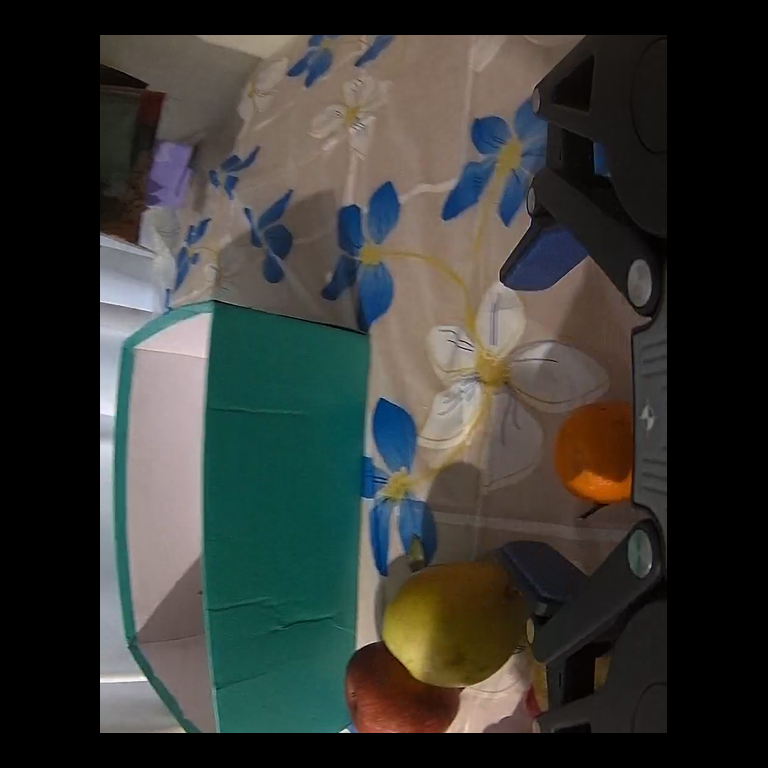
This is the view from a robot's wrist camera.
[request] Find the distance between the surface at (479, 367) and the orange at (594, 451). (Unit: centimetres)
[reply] 9 centimetres
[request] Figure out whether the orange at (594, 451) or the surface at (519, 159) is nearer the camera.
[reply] The orange at (594, 451)
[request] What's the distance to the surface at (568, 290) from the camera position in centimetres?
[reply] 20 centimetres
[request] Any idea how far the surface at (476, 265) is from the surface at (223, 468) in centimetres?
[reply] 17 centimetres
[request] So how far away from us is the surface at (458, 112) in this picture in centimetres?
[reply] 26 centimetres
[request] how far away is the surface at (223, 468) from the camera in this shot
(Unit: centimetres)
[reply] 21 centimetres
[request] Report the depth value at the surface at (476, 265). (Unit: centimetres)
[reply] 24 centimetres
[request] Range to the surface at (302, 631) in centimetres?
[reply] 24 centimetres
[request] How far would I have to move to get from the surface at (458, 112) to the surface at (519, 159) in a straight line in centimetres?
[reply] 7 centimetres
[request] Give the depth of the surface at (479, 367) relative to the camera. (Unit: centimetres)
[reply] 23 centimetres
